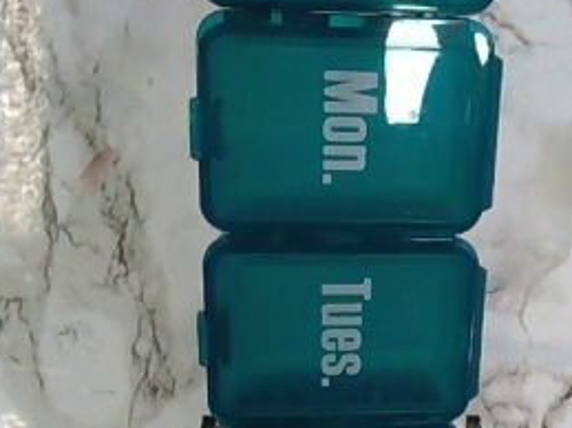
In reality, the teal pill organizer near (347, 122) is 3 cm wide.
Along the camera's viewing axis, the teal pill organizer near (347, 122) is 11 cm out.
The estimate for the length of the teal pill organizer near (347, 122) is 4 cm.
